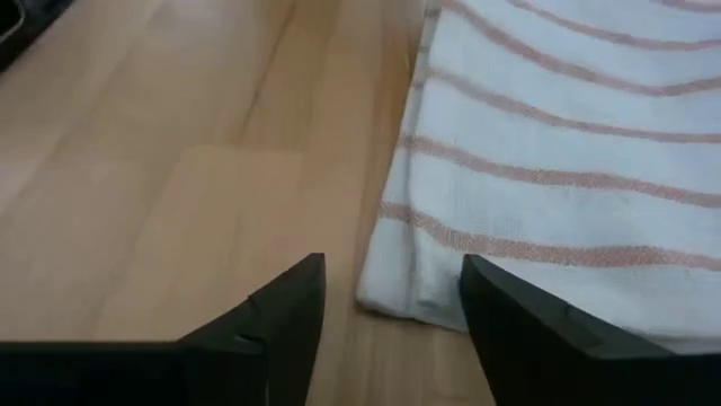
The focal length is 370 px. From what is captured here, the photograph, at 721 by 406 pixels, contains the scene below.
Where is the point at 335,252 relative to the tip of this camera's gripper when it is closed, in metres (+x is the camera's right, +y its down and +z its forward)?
(-0.019, -0.003, 0.010)

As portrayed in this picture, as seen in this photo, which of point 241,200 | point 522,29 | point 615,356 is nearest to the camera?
point 615,356

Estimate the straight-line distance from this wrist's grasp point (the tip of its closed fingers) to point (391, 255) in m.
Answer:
0.009

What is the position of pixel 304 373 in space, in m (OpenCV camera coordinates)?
(-0.013, 0.039, 0.083)

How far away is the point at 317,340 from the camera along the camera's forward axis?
9.5 cm

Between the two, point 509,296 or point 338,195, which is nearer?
point 509,296

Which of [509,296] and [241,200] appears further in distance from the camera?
[241,200]

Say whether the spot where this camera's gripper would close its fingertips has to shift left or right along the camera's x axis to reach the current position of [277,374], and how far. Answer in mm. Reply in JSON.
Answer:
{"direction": "left", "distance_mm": 25}

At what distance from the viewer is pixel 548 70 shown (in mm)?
174

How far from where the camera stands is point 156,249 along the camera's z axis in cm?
11.7

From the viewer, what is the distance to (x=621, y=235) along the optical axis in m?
0.125

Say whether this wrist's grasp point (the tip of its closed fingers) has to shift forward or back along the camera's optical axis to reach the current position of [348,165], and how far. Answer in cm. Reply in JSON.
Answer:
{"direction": "forward", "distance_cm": 3.0}

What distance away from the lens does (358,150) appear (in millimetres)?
144

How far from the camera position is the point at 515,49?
0.179 meters

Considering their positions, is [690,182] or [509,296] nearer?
[509,296]

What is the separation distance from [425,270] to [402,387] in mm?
34

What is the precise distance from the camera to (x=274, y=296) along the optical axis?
0.075 metres

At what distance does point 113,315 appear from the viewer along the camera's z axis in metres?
0.105

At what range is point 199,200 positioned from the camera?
0.128 m

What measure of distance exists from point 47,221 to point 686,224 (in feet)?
0.720

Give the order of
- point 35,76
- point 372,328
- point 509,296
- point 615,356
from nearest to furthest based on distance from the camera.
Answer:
point 615,356, point 509,296, point 372,328, point 35,76

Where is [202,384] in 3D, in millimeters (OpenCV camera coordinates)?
(-17, 19, 38)

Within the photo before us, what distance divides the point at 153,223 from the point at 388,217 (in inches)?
3.12

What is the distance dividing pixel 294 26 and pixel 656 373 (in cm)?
19.7

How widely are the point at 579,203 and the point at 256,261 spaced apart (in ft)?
0.382

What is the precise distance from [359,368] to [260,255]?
0.152 ft

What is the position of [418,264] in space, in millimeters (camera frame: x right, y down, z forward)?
(18, 19, 114)
